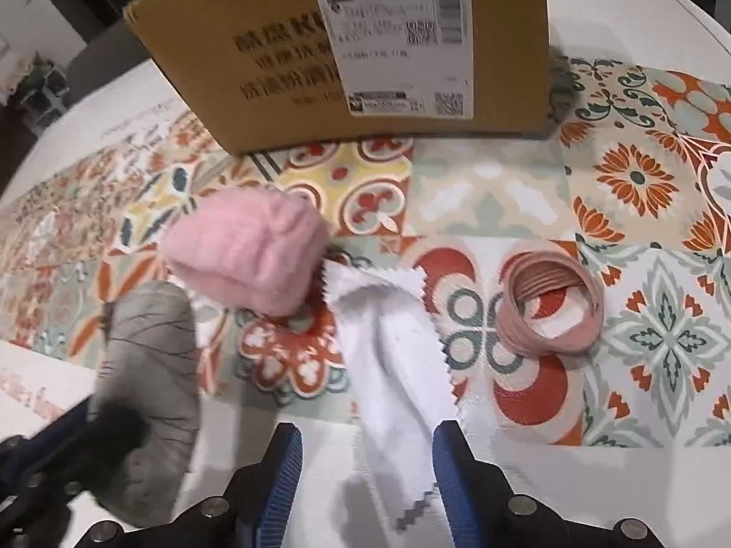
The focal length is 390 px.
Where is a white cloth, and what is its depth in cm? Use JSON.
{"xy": [390, 343], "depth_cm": 17.3}
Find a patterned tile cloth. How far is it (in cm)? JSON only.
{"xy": [674, 183], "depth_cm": 16.0}
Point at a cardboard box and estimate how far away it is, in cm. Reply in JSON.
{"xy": [235, 26], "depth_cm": 15.4}
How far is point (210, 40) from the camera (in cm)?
16.3
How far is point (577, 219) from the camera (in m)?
0.17
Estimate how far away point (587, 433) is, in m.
0.14
